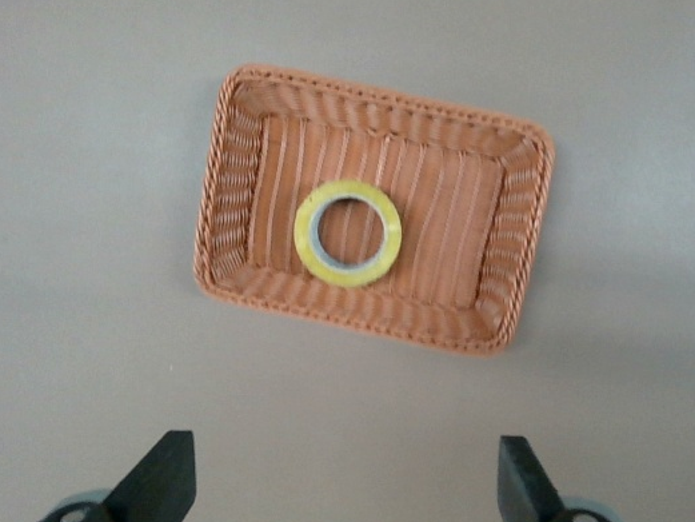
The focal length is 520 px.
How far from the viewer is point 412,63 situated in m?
0.57

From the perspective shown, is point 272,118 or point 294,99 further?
point 272,118

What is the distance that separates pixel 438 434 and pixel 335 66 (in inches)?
17.33

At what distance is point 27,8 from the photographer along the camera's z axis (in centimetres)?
60.4

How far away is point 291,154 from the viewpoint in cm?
58.9

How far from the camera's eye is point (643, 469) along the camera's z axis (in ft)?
1.92

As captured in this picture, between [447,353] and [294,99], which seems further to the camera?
[447,353]

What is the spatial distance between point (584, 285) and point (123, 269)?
1.761ft

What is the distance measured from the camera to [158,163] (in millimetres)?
607

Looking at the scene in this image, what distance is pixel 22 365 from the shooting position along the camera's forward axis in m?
0.65

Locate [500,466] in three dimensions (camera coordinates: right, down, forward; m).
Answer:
(0.043, 0.057, 0.141)

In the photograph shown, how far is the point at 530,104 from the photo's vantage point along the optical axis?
1.827 feet

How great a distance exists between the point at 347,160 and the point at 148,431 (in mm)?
408

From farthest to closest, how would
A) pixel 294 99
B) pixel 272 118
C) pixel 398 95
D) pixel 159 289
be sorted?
pixel 159 289 → pixel 272 118 → pixel 294 99 → pixel 398 95

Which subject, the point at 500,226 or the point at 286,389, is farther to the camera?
the point at 286,389

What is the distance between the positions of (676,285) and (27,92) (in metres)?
0.77

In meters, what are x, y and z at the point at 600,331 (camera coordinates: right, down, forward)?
(0.291, 0.081, 0.574)

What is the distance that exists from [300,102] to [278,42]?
8.4 cm

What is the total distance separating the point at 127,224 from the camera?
2.029 feet

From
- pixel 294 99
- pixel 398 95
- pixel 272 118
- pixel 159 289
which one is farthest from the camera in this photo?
pixel 159 289

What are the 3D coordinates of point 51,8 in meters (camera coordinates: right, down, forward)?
(-0.331, -0.282, 0.601)

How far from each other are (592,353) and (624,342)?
0.126 feet

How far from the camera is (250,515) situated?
64.2cm
